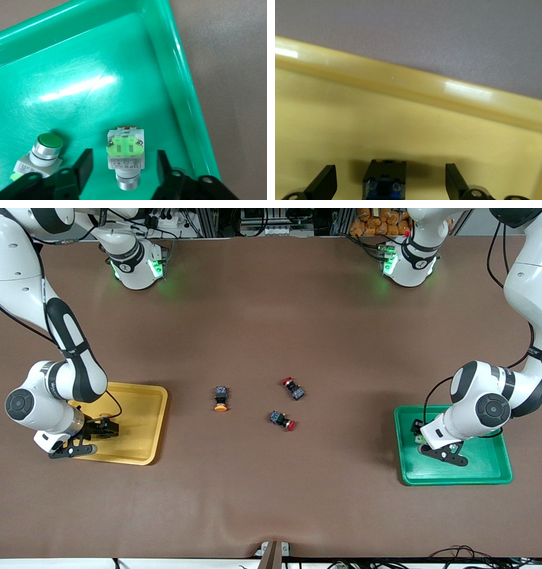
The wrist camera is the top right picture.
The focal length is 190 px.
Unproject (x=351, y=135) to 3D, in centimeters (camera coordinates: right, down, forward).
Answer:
(-4.8, 3.0, 15.4)

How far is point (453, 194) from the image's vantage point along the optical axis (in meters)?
0.125

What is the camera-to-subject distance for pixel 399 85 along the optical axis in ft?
0.408

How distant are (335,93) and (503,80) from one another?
135 millimetres

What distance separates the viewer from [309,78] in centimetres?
14.8

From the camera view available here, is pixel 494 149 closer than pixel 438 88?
No

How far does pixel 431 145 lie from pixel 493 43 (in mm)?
94

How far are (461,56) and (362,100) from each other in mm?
86

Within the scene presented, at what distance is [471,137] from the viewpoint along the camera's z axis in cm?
15.3

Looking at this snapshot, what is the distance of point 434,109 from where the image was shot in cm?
15.0

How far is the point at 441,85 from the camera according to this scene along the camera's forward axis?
0.408ft

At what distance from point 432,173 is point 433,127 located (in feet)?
0.131

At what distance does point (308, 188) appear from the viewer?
113 millimetres

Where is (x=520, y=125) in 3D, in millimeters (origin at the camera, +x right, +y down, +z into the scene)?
(89, 20, 149)

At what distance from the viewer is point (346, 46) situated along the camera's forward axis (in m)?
0.145

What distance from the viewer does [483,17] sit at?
0.464 ft

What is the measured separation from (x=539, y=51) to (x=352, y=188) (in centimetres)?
18.8

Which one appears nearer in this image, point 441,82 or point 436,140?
point 441,82

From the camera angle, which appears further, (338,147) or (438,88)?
(338,147)

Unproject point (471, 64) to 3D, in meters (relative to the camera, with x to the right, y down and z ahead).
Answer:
(0.049, -0.028, 0.146)

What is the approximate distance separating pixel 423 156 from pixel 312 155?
0.095 m
